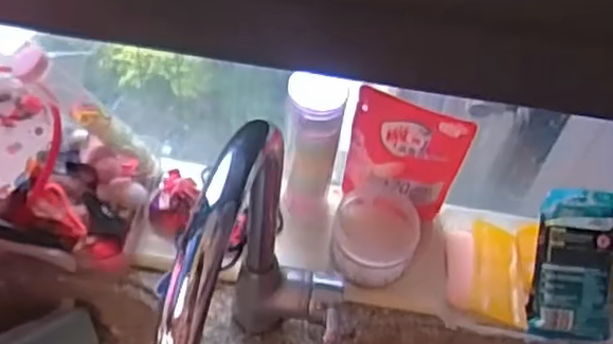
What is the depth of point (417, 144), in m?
0.689
